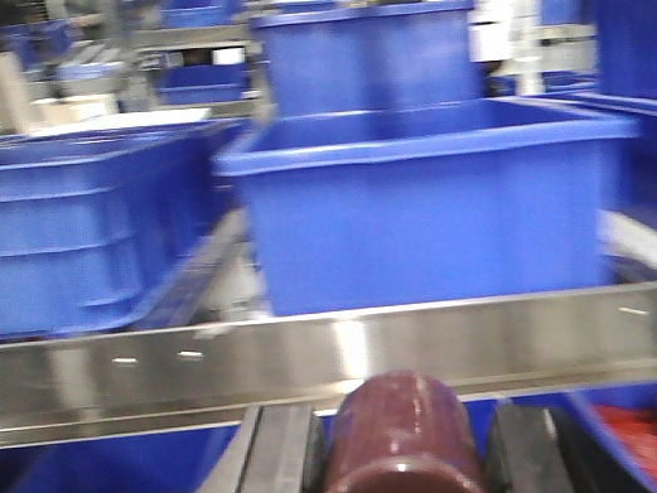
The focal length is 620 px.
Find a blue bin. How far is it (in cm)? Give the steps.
Pixel: (450, 201)
Edge pixels: (250, 220), (610, 186)
Apparent size = sqrt((610 - 250)^2 + (220 - 186)^2) = 362 px
Physical size: about 33.4 cm
Depth = focal length * physical size / apparent size = 620 * 33.4 / 362 = 57.2 cm
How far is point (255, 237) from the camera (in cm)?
57.8
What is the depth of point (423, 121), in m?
1.023
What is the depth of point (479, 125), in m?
0.989
